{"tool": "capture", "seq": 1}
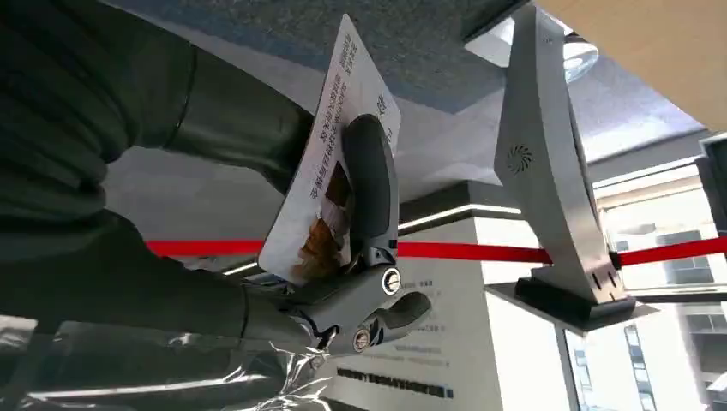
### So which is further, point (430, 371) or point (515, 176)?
point (430, 371)

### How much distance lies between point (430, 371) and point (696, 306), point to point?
7.0 ft

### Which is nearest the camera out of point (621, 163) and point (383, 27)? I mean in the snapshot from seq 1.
point (383, 27)

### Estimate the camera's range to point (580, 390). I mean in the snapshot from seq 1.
11.0 ft

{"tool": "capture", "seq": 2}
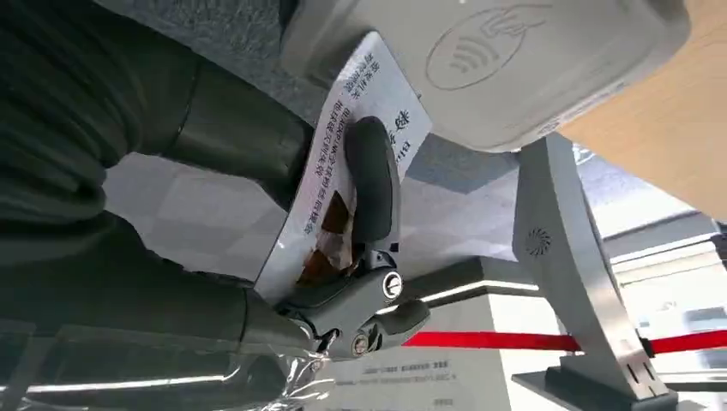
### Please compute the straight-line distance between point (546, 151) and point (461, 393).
8.3 ft

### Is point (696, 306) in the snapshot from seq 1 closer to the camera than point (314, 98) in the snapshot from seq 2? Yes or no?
no

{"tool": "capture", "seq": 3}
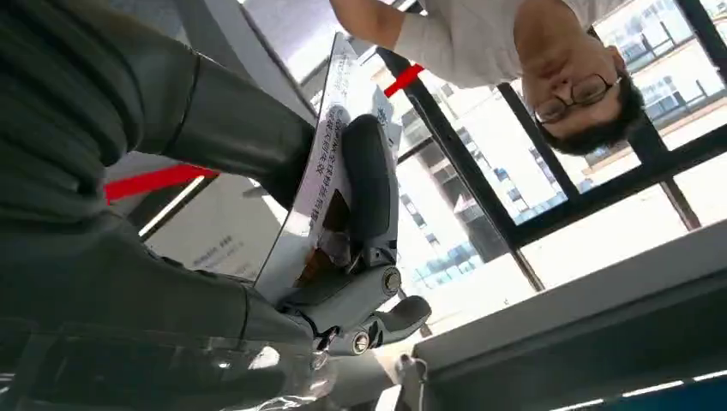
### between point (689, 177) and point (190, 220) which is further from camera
point (190, 220)

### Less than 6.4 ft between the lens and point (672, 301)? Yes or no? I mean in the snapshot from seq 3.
no

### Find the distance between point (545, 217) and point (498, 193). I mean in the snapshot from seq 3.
1.5 ft

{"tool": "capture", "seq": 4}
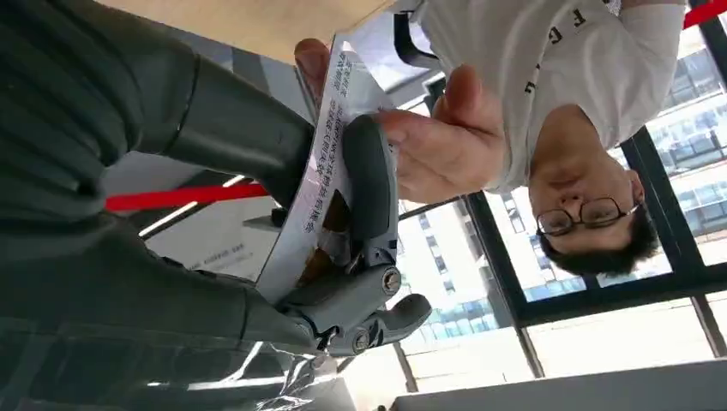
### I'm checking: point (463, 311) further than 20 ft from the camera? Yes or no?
no

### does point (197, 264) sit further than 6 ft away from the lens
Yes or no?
yes

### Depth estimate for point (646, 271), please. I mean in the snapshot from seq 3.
9.0 ft

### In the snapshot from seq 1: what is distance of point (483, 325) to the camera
9.8 ft

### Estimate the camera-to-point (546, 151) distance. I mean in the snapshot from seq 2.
4.2 ft

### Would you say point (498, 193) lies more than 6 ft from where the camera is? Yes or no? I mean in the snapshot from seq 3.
yes

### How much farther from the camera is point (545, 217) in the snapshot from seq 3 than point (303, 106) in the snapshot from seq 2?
6.4 ft

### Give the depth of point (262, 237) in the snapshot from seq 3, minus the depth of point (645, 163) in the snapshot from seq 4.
2.0 ft

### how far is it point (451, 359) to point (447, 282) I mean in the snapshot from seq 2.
2.2 ft

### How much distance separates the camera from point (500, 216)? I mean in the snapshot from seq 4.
11.1 ft

